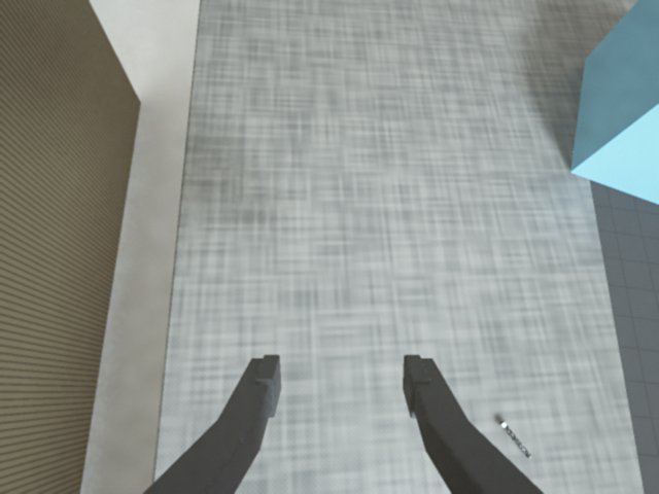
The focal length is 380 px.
sensor-to-bolt at <514, 437> distance	21.5 centimeters.
the bolt at <514, 437> side relative to gripper (left/right)	Right.
left/right shift for point <514, 381>	Right by 10.5 centimeters.
point <582, 1> left-right relation to gripper	Right.
move to point <290, 456> in tool frame	Left by 2.6 centimeters; down by 9.0 centimeters; forward by 6.1 centimeters.
